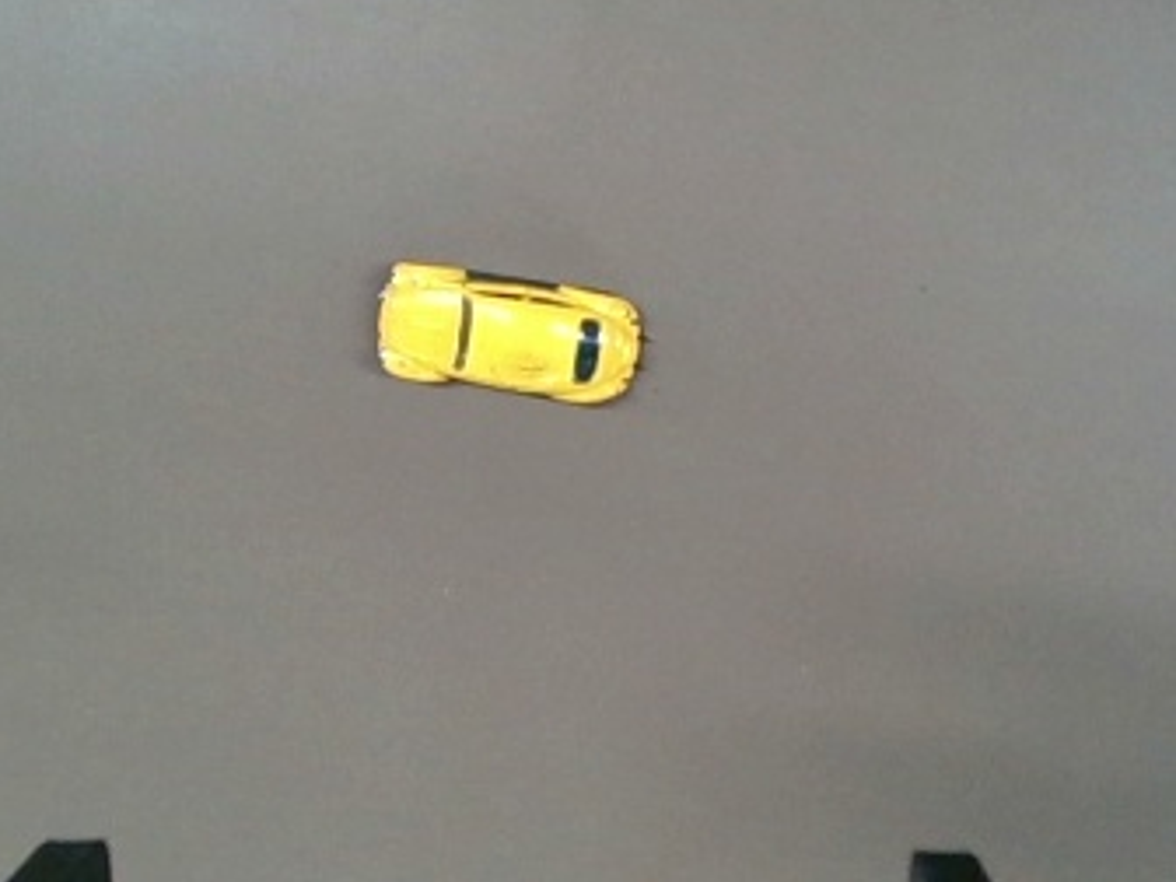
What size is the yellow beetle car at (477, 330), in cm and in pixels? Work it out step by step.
Real size ≈ 10.6 cm
Edges: (378, 316), (638, 353)
Size in the image = sqrt((638 - 378)^2 + (353 - 316)^2) = 263 px
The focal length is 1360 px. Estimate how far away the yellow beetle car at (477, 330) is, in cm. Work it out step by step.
Distance = focal length * real size / size in the image = 1360 * 10.6 / 263 = 54.8 cm
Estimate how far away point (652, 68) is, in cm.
55.7
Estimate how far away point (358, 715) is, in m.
0.598
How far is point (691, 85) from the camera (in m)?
0.557
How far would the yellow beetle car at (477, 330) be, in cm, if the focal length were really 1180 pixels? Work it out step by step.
Distance = focal length * real size / size in the image = 1180 * 10.6 / 263 = 47.6 cm
